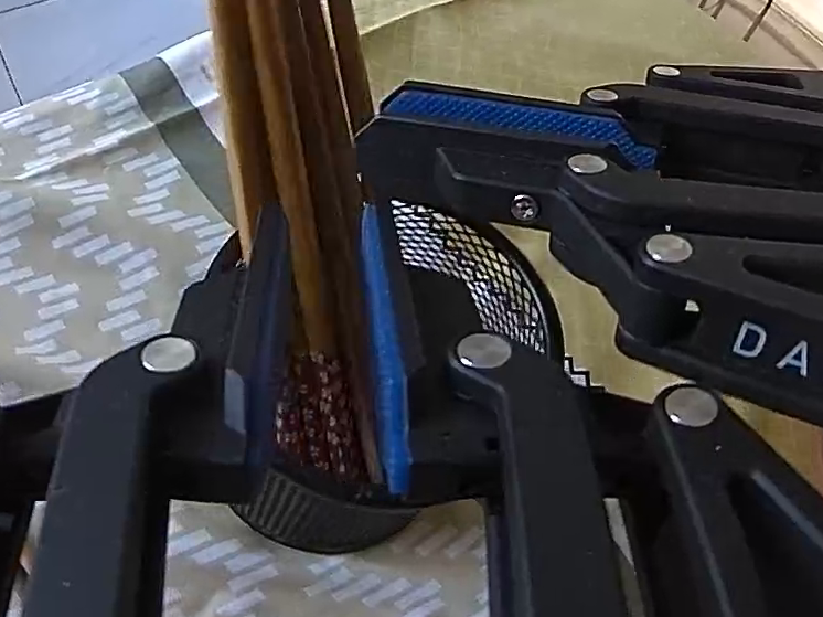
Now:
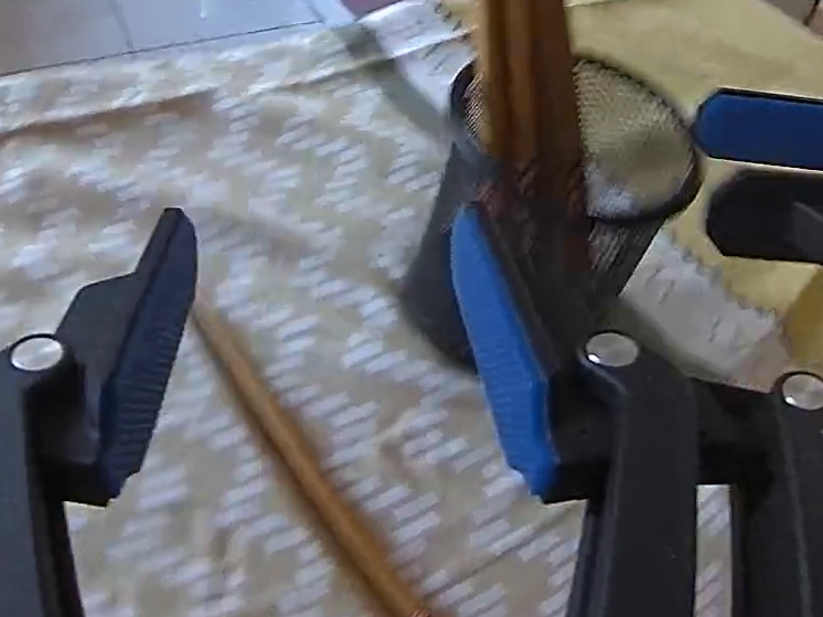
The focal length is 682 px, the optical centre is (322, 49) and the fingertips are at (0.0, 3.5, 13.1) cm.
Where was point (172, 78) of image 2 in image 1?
out of view
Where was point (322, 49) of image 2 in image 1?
[110, 105]
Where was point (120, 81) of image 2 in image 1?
out of view
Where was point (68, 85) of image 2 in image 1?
out of view
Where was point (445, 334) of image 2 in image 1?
[248, 514]
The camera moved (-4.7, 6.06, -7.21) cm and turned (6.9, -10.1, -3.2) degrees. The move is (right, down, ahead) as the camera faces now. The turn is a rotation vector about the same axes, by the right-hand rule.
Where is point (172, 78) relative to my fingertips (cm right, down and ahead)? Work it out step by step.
Same point in image 1: out of view, so can't triangulate
Depth by eye ≈ 34.8 cm
Right of the camera = (x − centre x) × depth ÷ focal length = (172 − 322) × 34.8 ÷ 682 = -7.7 cm
Down from the camera = (y − centre y) × depth ÷ focal length = (78 − 49) × 34.8 ÷ 682 = 1.5 cm
From the fingertips = (right, down, depth) − fingertips = (-7.7, 1.5, 34.8) − (0.0, 3.5, 13.1) = (-7.7, -2.0, 21.7) cm
Would the fingertips close on that exact spot? no
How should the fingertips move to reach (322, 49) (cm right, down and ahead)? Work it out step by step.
Same point in image 1: (110, 105)
Lens distortion: small
Without the rotation = (110, 105) rotated by (-6.9, 10.1, 3.2) degrees = (229, 177)
Parallax in y = 177 − 49 = 128 px
Pixels from centre = 177 − 49 = 128 px
Depth = (focal length × move down − pixels from centre × move ahead) ÷ parallax = (682 × 6.06 − 128 × (-7.21)) ÷ 128 = (4132.92 − (-922.88)) ÷ 128 = 5055.8 ÷ 128 = 39.5 cm
Right of the camera = (x − centre x) × depth ÷ focal length = (322 − 322) × 39.5 ÷ 682 = 0.0 cm
Down from the camera = (y − centre y) × depth ÷ focal length = (49 − 49) × 39.5 ÷ 682 = 0.0 cm
From the fingertips = (right, down, depth) − fingertips = (0.0, 0.0, 39.5) − (0.0, 3.5, 13.1) = (0.0, -3.5, 26.4) cm
Would the fingertips close on that exact spot? no
